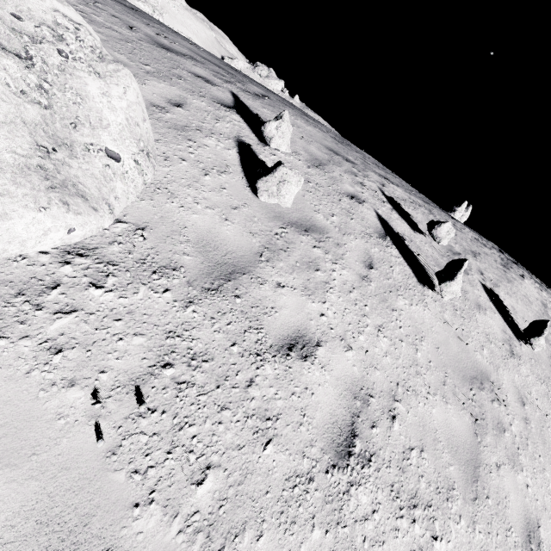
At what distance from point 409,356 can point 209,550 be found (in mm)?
3401

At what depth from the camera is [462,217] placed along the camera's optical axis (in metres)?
28.0

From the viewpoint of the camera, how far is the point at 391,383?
3635mm

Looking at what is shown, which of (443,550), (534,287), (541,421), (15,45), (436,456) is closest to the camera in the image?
(15,45)

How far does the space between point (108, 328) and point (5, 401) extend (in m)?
0.70

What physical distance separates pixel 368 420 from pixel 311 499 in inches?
43.5

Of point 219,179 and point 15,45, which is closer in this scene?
point 15,45

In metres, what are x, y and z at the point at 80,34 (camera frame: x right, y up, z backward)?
(-2.04, 2.52, -2.88)

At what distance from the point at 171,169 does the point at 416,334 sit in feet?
14.6

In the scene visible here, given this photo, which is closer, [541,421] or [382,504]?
[382,504]

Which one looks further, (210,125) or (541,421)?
(541,421)

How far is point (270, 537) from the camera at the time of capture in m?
2.09

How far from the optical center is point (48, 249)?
2.29 meters

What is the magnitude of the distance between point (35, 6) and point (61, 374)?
11.4 ft

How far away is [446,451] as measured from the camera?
11.7 feet

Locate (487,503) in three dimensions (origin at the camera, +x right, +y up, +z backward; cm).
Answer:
(269, -288, -349)

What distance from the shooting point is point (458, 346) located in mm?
5086

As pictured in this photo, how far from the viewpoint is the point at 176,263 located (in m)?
2.85

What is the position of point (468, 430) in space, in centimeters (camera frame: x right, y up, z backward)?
(281, -226, -401)

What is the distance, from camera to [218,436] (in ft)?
7.36

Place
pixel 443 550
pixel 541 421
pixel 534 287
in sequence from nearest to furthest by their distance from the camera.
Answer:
pixel 443 550 < pixel 541 421 < pixel 534 287

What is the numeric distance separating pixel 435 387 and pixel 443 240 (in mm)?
3952

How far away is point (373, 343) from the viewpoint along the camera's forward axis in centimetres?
384
